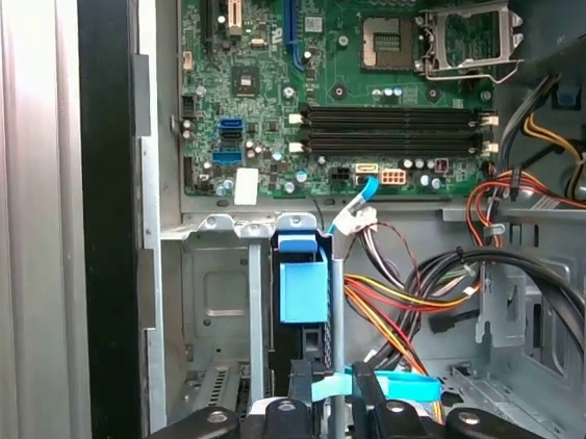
I'd like the distance from the camera to the motherboard at <338, 70>. A rough figure will do.
13 in
i need the depth for the cage at <208, 310>
A rough figure will do.
13 in
Which of these two is further from the camera: the disk at <302, 289>, the spot at <207, 238>?
The spot at <207, 238>
What's the range from the camera to the spot at <236, 356>? A rough figure will do.
13 in
I'm trying to figure out if the spot at <158, 109> or the spot at <300, 352> is closer to the camera. Which?
The spot at <300, 352>
How far is the spot at <147, 315> from me, looking through this camera? A rough figure will do.
7 in
